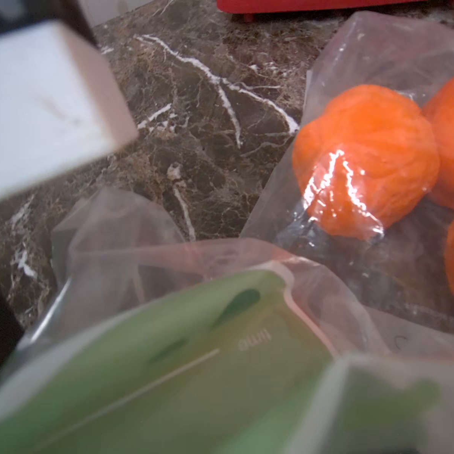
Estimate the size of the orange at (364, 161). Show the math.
True span ≈ 5.9 cm
Edges: (321, 115), (410, 210)
Span in the image = √((410 - 321)² + (210 - 115)²) = 130 px
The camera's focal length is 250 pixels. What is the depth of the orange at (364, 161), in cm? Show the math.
Depth = focal length · true span / span in the image = 250 · 5.9 / 130 = 11.3 cm
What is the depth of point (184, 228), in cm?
17.7
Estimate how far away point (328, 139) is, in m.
0.121
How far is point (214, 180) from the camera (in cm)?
19.3
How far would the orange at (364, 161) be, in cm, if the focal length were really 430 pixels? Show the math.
Depth = focal length · true span / span in the image = 430 · 5.9 / 130 = 19.5 cm
